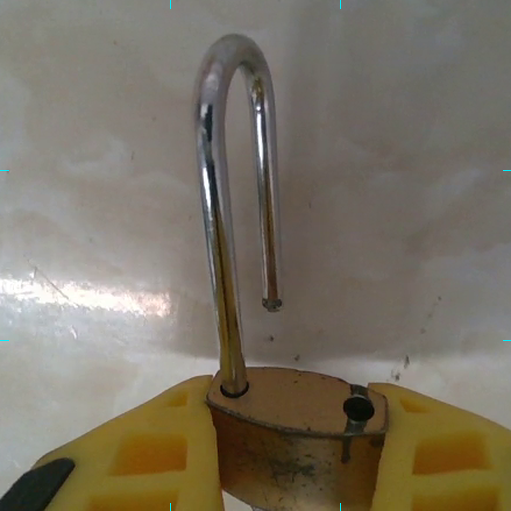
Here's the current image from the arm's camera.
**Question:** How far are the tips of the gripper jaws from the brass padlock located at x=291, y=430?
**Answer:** ~0.024 meters

